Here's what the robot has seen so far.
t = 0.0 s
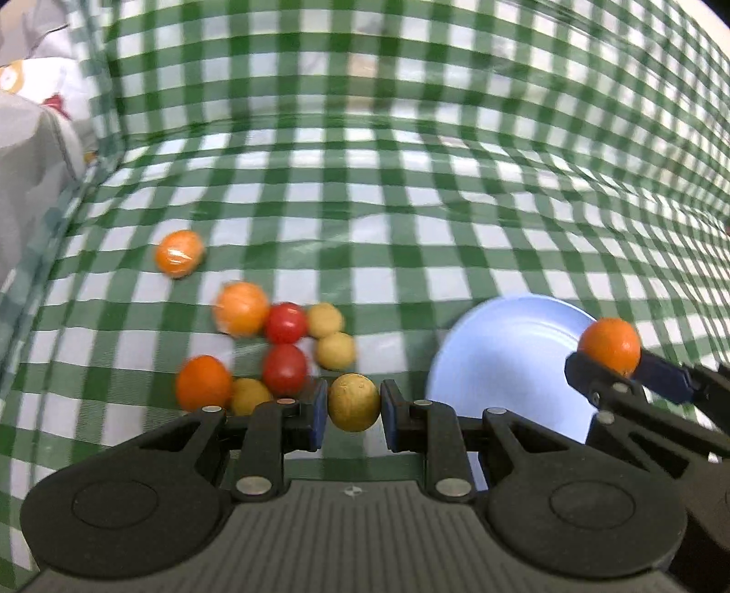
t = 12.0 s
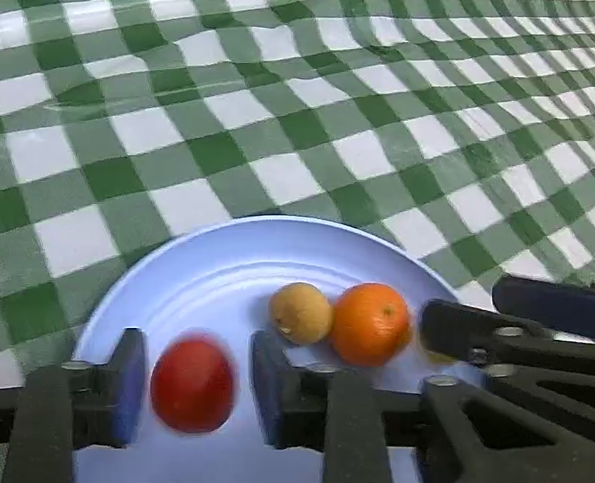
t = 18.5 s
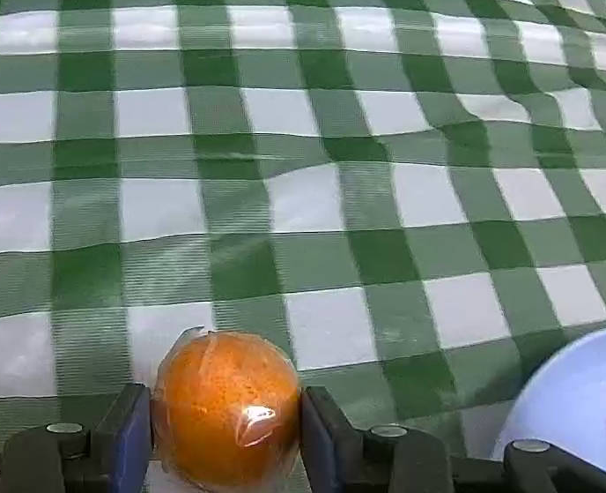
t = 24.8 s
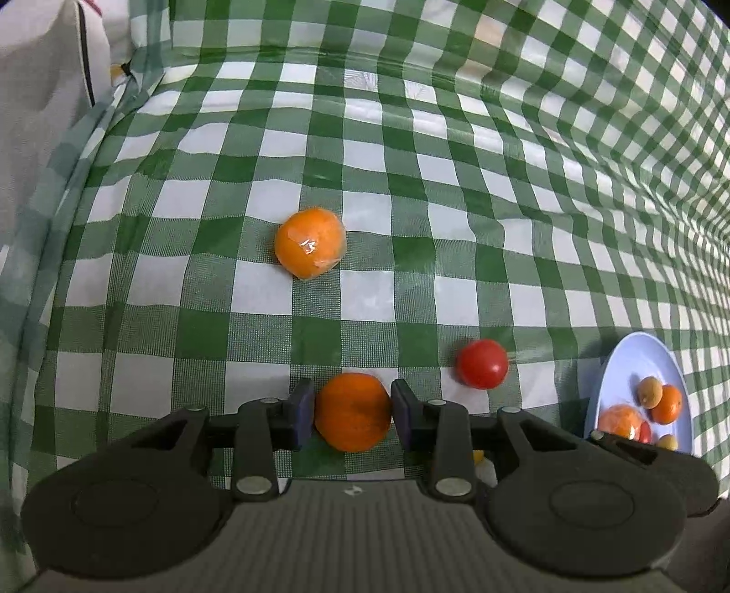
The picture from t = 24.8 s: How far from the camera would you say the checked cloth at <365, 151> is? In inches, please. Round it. Approximately 9 inches.
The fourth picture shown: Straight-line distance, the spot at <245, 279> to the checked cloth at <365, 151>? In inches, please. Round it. It comes to 5 inches.
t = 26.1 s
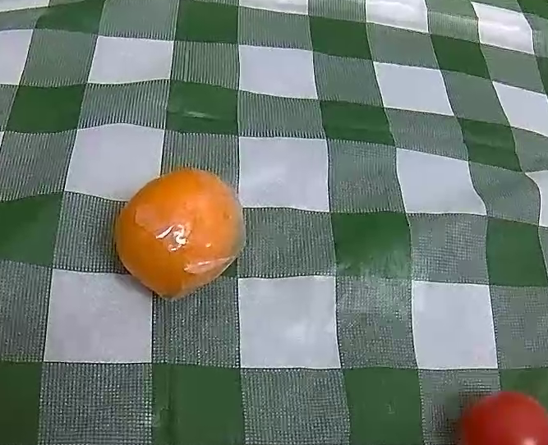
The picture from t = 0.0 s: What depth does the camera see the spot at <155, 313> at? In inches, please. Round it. 9 inches.
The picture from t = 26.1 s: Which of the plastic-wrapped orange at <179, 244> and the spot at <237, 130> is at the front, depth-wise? Should be the plastic-wrapped orange at <179, 244>.
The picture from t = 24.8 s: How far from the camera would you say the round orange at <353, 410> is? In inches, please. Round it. About 5 inches from the camera.
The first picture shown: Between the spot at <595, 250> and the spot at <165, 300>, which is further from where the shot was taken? The spot at <595, 250> is the more distant one.
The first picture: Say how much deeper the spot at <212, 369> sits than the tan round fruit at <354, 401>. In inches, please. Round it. The spot at <212, 369> is farther by 2 inches.
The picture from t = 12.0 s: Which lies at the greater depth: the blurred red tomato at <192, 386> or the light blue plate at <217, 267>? The light blue plate, by depth.
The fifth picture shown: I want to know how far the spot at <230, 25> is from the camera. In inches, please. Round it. It's about 10 inches away.
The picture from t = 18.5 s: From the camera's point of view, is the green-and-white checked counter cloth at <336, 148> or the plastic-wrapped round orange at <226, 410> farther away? The green-and-white checked counter cloth.
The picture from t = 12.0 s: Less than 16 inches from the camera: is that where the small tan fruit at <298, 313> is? Yes.
